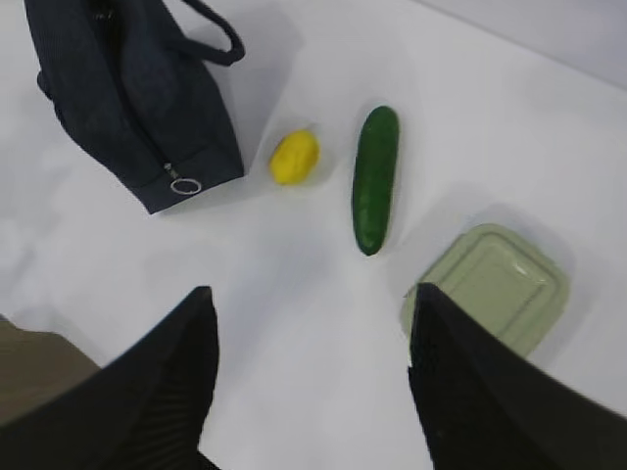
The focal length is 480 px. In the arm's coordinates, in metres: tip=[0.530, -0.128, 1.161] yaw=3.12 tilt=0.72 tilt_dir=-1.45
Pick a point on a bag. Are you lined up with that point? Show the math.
Bag: at (127, 82)
Spot straight below the gripper: (349, 347)
Offset right in the image ≈ -0.177 m
Offset up in the image ≈ 0.217 m
Image right, in the arm's axes = (cos(yaw), sin(yaw)) = (cos(3.12), sin(3.12)) = (-1.000, 0.022)
Image up, in the arm's axes = (-sin(yaw), cos(yaw)) = (-0.022, -1.000)
Move = offset right × image right + offset up × image up = -0.177 × (-1.000, 0.022) + 0.217 × (-0.022, -1.000) = (0.172, -0.221) m
New position = tip + move = (0.530, -0.128) + (0.172, -0.221) = (0.702, -0.349) m
Length of the move = √(0.172² + (-0.221)²) = 0.280 m
Lined up (within 0.02 m)? 0.280 ≥ 0.02, so no
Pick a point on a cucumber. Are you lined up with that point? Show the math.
Cucumber: at (375, 165)
Spot straight below the gripper: (349, 347)
Offset right in the image ≈ 0.034 m
Offset up in the image ≈ 0.182 m
Image right, in the arm's axes = (cos(yaw), sin(yaw)) = (cos(3.12), sin(3.12)) = (-1.000, 0.022)
Image up, in the arm's axes = (-sin(yaw), cos(yaw)) = (-0.022, -1.000)
Move = offset right × image right + offset up × image up = 0.034 × (-1.000, 0.022) + 0.182 × (-0.022, -1.000) = (-0.038, -0.181) m
New position = tip + move = (0.530, -0.128) + (-0.038, -0.181) = (0.492, -0.309) m
Length of the move = √((-0.038)² + (-0.181)²) = 0.185 m
Lined up (within 0.02 m)? 0.185 ≥ 0.02, so no
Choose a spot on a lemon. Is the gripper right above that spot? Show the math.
Lemon: at (297, 154)
Spot straight below the gripper: (349, 347)
Offset right in the image ≈ -0.049 m
Offset up in the image ≈ 0.202 m
Image right, in the arm's axes = (cos(yaw), sin(yaw)) = (cos(3.12), sin(3.12)) = (-1.000, 0.022)
Image up, in the arm's axes = (-sin(yaw), cos(yaw)) = (-0.022, -1.000)
Move = offset right × image right + offset up × image up = -0.049 × (-1.000, 0.022) + 0.202 × (-0.022, -1.000) = (0.045, -0.203) m
New position = tip + move = (0.530, -0.128) + (0.045, -0.203) = (0.575, -0.331) m
Length of the move = √(0.045² + (-0.203)²) = 0.208 m
Lined up (within 0.02 m)? 0.208 ≥ 0.02, so no
